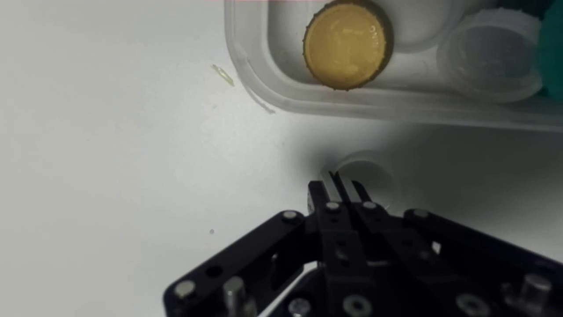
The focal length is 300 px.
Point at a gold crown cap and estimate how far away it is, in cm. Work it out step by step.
Pixel: (345, 46)
Edges: (303, 45), (393, 45)
Apparent size = 393 - 303 = 90 px
Actual size ~ 3.9 cm
Depth = focal length * actual size / apparent size = 300 * 3.9 / 90 = 13.0 cm
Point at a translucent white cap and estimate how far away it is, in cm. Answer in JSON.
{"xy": [488, 57], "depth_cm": 12.7}
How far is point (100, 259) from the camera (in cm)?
21.7
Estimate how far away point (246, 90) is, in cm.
16.2
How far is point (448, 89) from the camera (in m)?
0.145
